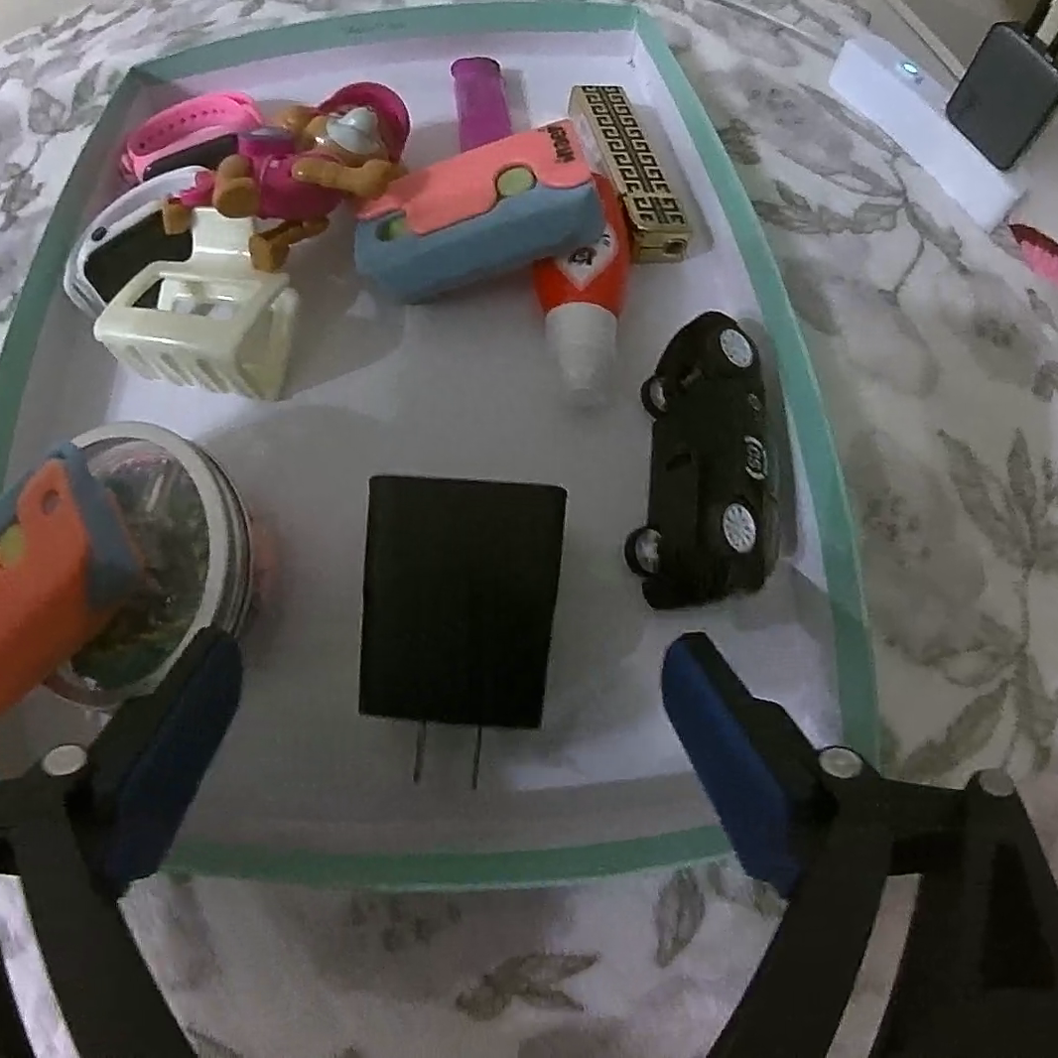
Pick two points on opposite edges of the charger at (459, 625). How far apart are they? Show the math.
Real span ≈ 5.1 cm
Edge pixels: (453, 725), (468, 479)
Span in pixels = √((468 − 453)² + (725 − 479)²) = 246 px
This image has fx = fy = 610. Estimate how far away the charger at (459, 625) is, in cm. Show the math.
Distance from the camera = focal length × real span ÷ span in pixels = 610 × 5.1 ÷ 246 = 12.6 cm
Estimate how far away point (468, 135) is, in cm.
19.6
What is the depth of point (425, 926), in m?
0.12
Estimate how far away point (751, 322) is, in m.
0.16
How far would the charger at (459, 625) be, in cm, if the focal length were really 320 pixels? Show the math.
Distance from the camera = focal length × real span ÷ span in pixels = 320 × 5.1 ÷ 246 = 6.6 cm
